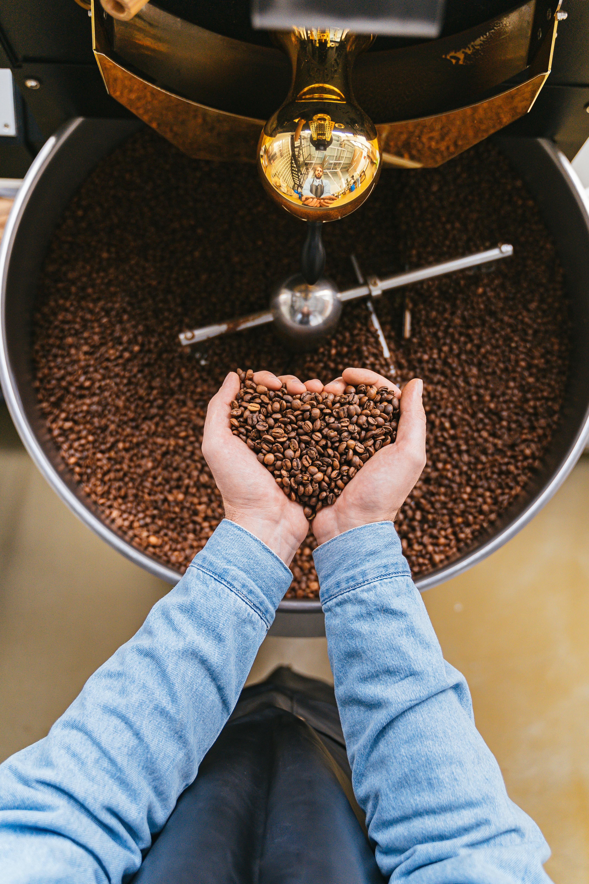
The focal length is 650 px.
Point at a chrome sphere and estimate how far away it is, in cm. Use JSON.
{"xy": [306, 311], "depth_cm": 79.1}
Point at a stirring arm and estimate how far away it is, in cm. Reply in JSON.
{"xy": [356, 293], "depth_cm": 80.1}
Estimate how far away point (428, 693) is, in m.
0.511
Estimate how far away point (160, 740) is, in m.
0.510
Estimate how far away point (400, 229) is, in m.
0.849
